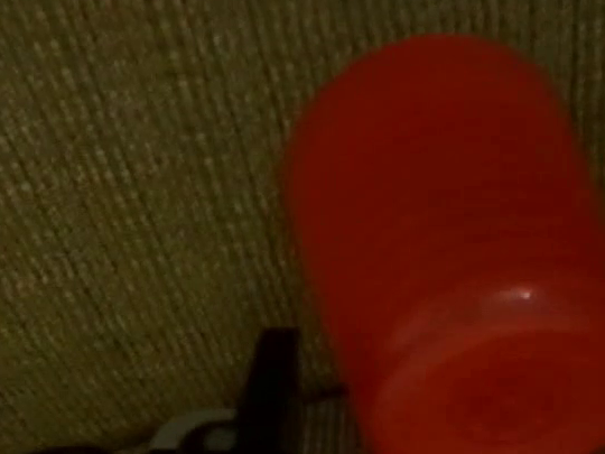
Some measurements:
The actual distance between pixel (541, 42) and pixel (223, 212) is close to 9.7 centimetres.
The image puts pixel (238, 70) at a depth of 21.1 centimetres.
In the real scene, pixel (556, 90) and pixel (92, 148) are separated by 12.2 centimetres, point to point.
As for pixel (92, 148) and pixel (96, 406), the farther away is pixel (96, 406).
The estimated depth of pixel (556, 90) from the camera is 21.1 centimetres.
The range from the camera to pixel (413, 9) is 20.3 centimetres.
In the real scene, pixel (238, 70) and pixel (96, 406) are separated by 12.8 centimetres, point to point.
